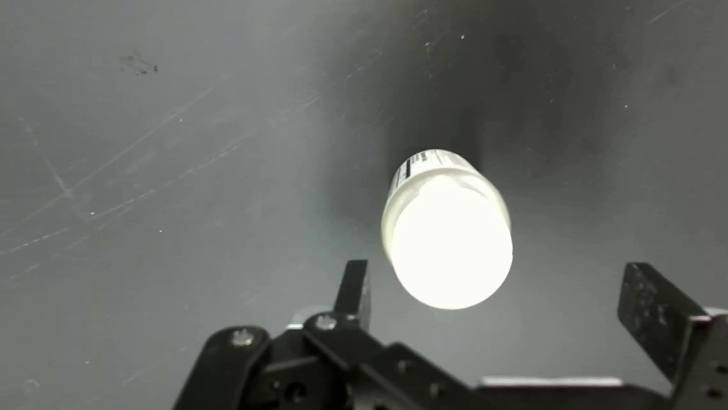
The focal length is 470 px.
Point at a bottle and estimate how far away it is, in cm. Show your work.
Pixel: (450, 246)
Edge pixels: (381, 235), (510, 222)
Apparent size = √((510 - 381)² + (235 - 222)²) = 130 px
Real size ≈ 4.7 cm
Depth = focal length · real size / apparent size = 470 · 4.7 / 130 = 17.0 cm
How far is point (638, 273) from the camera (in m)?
0.15
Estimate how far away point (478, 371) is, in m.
0.29
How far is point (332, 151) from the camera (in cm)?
25.4
